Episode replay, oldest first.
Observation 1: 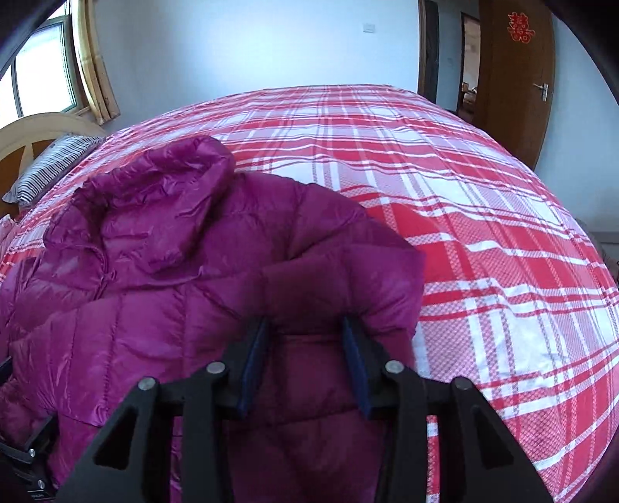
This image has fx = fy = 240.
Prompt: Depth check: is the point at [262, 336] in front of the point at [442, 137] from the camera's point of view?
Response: Yes.

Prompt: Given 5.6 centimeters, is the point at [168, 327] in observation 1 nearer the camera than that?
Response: No.

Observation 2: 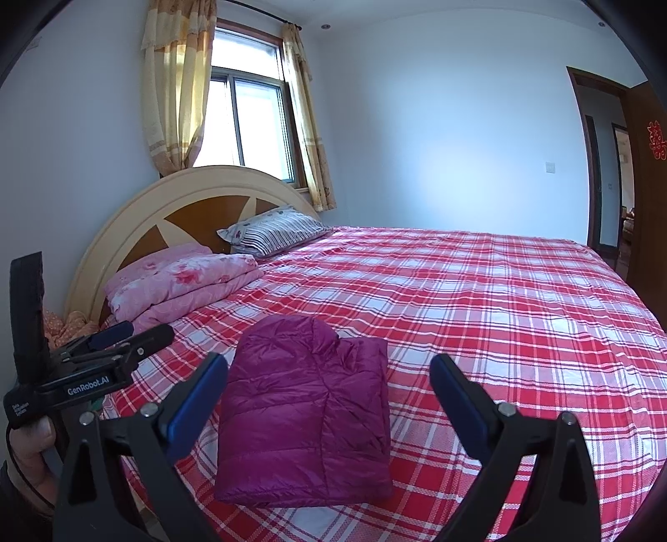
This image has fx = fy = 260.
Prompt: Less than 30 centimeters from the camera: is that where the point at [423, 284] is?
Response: No.

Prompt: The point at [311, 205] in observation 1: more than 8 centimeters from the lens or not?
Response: Yes.

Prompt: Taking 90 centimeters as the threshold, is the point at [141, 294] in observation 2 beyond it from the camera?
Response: No.

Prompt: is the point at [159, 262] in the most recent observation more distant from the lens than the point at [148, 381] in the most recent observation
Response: Yes.

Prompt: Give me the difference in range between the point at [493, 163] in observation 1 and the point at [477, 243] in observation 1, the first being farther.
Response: Approximately 10.7 centimeters.

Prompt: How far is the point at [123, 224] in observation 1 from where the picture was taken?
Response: Approximately 18.8 centimeters.

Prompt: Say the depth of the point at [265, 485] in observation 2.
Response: Approximately 18.1 centimeters.

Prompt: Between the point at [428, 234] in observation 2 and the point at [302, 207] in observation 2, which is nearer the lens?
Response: The point at [428, 234] in observation 2.

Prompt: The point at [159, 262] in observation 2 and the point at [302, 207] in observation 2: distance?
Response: Approximately 115.5 centimeters.

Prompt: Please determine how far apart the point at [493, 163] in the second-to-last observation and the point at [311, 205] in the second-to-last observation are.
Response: Approximately 33.0 centimeters.

